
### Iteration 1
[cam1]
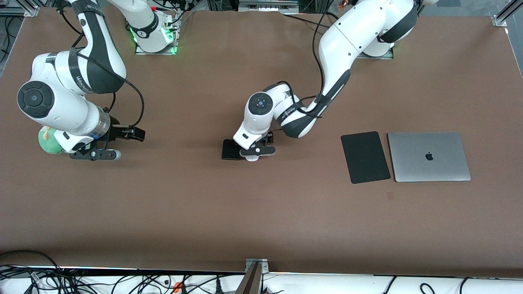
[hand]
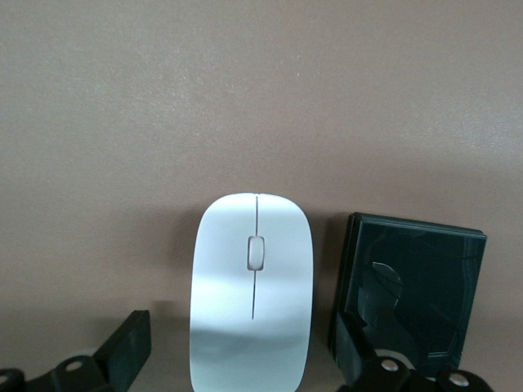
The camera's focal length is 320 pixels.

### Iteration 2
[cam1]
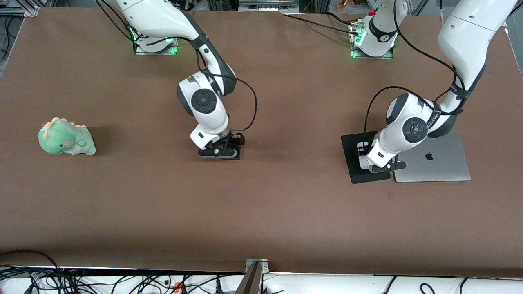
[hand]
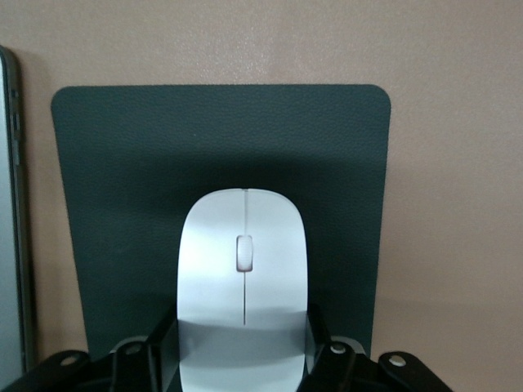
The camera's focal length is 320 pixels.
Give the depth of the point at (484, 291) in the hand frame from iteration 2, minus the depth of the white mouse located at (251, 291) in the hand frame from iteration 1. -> 2.5 cm
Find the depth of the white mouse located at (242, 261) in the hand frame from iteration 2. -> Roughly 13.9 cm
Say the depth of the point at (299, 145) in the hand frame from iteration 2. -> Roughly 15.5 cm
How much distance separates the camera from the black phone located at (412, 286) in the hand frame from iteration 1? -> Roughly 16.0 cm
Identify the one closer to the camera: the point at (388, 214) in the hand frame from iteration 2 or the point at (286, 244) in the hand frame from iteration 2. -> The point at (286, 244) in the hand frame from iteration 2
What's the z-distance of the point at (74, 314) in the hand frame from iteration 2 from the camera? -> Roughly 17.4 cm
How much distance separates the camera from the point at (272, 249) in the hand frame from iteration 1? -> Roughly 15.1 cm
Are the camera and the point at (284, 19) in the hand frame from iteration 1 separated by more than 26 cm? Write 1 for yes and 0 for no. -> 0
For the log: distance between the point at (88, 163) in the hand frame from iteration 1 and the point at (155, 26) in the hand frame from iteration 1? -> Roughly 7.4 cm
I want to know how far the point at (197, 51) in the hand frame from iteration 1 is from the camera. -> Roughly 15.5 cm
